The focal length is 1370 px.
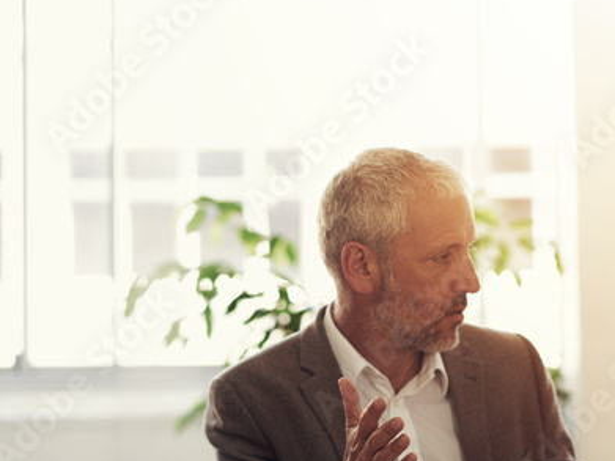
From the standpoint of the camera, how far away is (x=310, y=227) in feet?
13.1

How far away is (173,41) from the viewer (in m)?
4.05

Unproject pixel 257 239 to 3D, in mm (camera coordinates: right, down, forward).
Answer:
(-131, 24, 3717)

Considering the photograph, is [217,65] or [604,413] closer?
[604,413]

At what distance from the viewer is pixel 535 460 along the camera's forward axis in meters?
2.20

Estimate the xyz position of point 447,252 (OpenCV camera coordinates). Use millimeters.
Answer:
(222, 35, 2178)

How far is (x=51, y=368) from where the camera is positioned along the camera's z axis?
4103mm

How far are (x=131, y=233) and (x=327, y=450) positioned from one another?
6.90ft

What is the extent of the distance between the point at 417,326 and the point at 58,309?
211cm

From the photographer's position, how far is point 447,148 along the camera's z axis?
3.96 m

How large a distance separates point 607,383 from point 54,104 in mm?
1811

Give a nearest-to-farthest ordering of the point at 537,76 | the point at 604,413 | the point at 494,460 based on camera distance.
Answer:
the point at 494,460, the point at 604,413, the point at 537,76

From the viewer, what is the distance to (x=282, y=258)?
12.6 feet

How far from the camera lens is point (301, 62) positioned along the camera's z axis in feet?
13.2

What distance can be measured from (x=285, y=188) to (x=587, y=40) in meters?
1.06

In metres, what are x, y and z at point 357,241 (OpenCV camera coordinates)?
(0.08, 0.02, 2.22)

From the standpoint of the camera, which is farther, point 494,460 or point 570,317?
point 570,317

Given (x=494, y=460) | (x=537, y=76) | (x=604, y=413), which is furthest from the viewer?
(x=537, y=76)

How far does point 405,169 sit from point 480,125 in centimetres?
177

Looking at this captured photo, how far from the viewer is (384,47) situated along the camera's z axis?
13.1ft

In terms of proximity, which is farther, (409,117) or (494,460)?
(409,117)

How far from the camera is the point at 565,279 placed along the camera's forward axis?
358 centimetres

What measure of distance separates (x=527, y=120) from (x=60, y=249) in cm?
140
